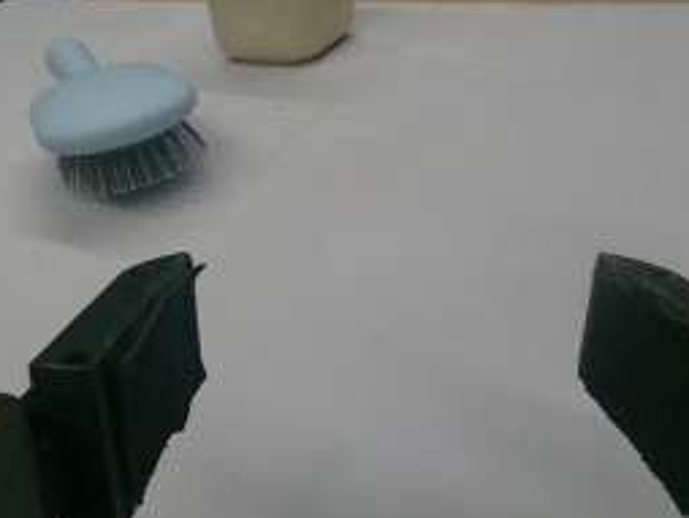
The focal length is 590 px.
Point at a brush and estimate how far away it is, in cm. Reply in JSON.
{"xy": [109, 120], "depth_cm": 23.0}
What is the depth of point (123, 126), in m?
0.23
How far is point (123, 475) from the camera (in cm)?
7.4
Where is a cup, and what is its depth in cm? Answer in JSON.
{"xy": [272, 4], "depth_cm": 35.5}
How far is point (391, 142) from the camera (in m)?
0.28
